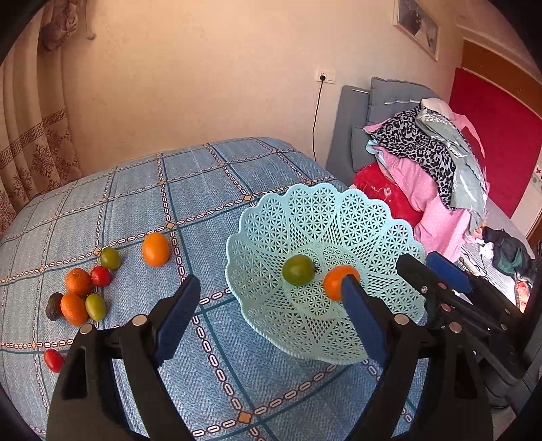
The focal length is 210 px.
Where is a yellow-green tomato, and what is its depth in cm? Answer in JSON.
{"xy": [298, 270], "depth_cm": 21.1}
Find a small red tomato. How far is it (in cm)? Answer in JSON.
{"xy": [100, 276], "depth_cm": 18.5}
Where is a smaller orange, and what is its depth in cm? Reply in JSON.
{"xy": [334, 277], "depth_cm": 19.7}
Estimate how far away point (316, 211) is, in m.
0.28
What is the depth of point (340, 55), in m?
1.02
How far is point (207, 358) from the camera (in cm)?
16.3
